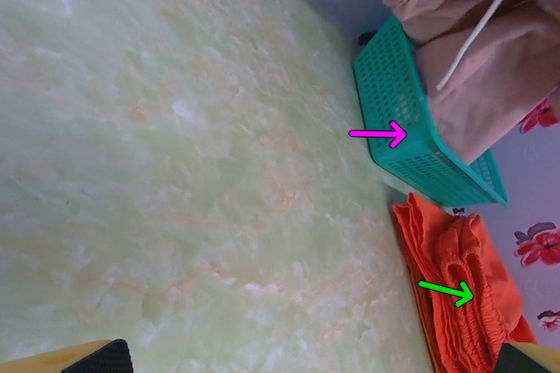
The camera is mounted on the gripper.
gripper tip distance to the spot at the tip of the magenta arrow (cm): 43.9
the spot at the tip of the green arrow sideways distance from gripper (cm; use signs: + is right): +19.5
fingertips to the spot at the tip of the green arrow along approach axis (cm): 29.3
